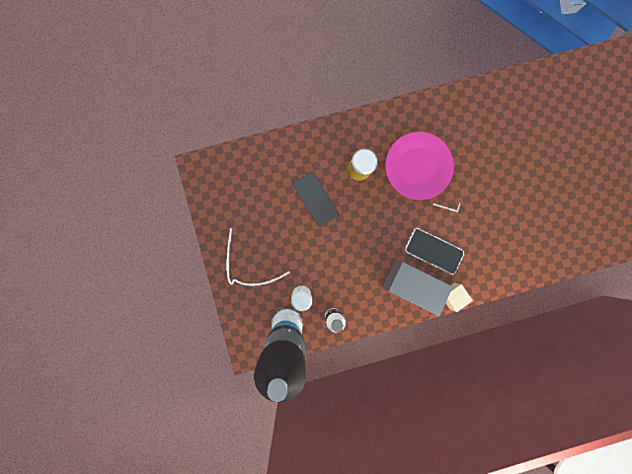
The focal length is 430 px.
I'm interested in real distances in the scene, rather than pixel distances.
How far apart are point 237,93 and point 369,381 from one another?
1487 mm

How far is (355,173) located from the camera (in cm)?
114.1

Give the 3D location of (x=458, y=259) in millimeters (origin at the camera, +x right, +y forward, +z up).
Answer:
(408, 1222, -64)

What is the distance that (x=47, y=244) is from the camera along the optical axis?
2049mm

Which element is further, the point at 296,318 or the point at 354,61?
the point at 354,61

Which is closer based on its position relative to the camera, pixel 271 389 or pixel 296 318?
pixel 271 389

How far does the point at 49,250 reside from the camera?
2.049 m

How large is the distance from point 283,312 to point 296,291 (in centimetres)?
12.2

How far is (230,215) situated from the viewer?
1211 mm

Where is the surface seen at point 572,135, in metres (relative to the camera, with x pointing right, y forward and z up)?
(0.750, 1.250, 0.296)

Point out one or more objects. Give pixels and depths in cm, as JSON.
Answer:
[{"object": "phone", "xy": [434, 251], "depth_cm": 122.0}, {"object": "can", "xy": [361, 164], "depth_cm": 110.4}, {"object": "bottle", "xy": [281, 364], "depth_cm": 69.2}, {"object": "box", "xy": [418, 287], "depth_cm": 113.6}]

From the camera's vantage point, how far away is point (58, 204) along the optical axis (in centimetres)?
205.5

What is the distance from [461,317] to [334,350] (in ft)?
2.127

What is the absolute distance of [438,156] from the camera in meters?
1.226

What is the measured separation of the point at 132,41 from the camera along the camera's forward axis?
2086mm

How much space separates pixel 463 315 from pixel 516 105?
45.87 inches

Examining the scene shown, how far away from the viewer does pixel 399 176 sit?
1.224m

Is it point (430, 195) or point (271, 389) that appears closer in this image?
point (271, 389)
